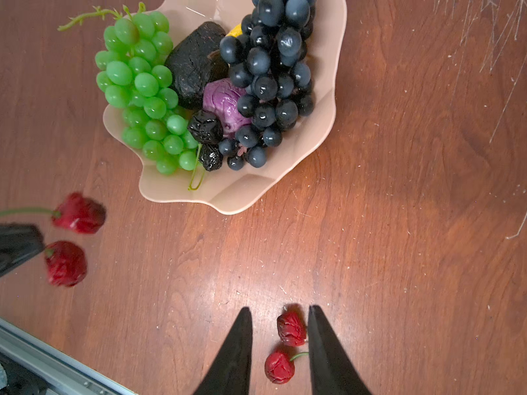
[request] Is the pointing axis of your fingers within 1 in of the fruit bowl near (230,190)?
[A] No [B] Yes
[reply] A
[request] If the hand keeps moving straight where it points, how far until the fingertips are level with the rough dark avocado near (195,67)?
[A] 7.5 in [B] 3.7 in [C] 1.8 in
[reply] A
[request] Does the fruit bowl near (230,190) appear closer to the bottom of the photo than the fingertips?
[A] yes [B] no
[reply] B
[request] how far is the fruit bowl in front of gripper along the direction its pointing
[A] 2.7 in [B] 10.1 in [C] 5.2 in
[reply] C
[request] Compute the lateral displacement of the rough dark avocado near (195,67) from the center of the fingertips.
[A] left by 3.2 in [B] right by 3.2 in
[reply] A
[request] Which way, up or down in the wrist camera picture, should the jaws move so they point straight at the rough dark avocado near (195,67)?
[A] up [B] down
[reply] A
